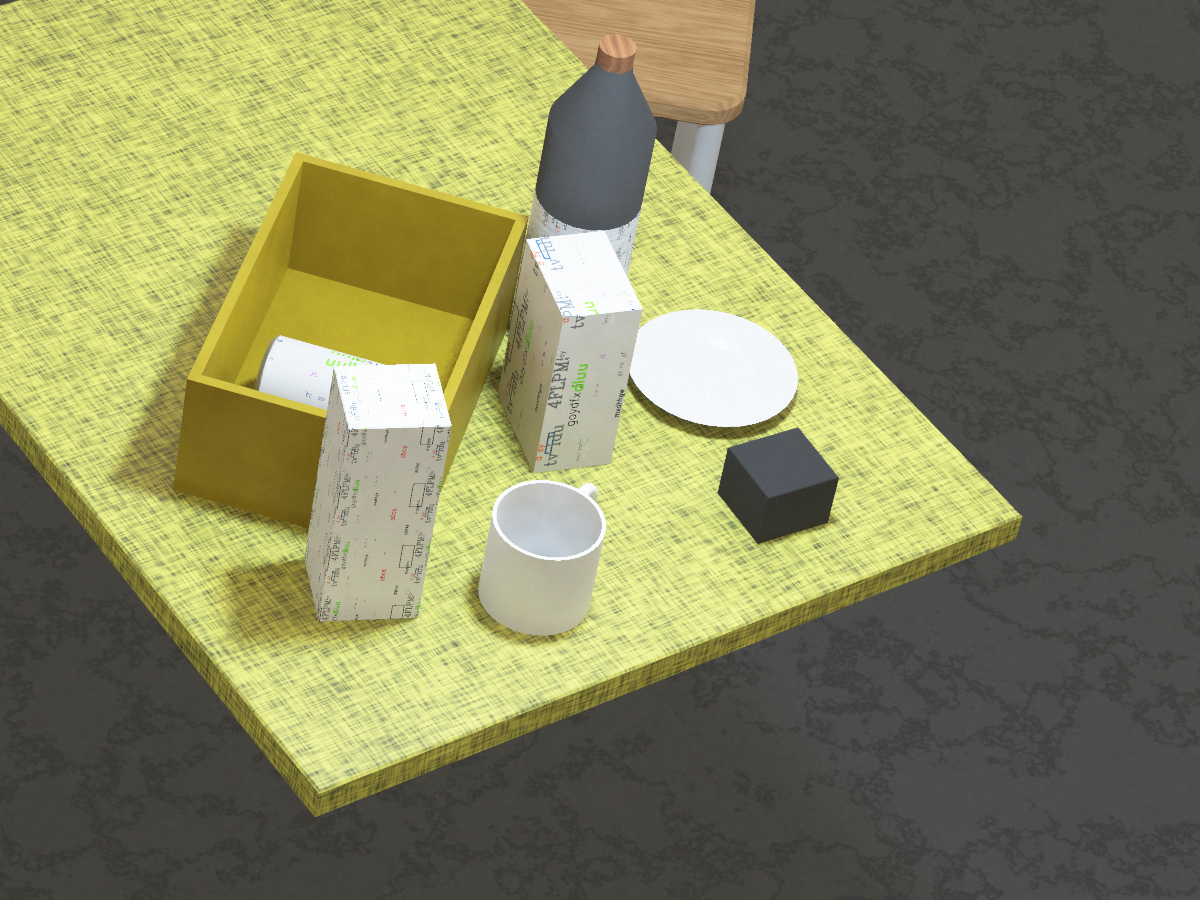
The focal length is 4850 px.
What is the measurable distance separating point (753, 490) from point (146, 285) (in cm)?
54.5

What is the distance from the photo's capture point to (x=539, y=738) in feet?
16.26

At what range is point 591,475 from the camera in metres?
3.94

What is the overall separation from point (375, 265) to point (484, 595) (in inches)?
14.58

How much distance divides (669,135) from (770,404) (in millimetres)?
1722

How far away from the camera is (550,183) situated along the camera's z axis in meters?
3.91

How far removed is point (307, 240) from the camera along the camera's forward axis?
4.04m

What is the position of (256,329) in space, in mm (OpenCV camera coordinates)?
(-283, -99, 3990)

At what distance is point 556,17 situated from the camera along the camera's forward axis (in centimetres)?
508.3

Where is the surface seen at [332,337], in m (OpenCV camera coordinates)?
(-0.221, -0.093, 4.012)

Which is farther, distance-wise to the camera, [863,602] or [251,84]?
[863,602]

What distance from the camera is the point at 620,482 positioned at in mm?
3940

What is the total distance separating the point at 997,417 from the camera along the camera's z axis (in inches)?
213.64

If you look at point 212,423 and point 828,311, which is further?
point 828,311

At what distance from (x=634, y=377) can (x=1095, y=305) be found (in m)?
1.68

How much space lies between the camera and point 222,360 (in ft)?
12.67

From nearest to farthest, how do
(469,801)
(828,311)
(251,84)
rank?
1. (251,84)
2. (469,801)
3. (828,311)

